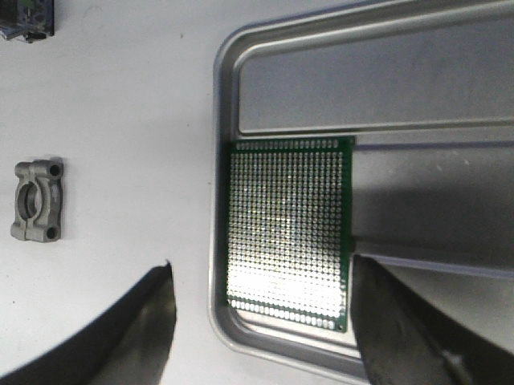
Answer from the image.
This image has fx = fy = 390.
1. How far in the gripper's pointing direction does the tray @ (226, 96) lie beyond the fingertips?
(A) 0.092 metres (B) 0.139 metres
(A)
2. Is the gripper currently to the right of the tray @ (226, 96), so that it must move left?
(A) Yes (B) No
(A)
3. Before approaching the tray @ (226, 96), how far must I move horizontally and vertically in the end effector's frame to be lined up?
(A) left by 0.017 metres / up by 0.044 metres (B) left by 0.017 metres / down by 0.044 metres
(A)
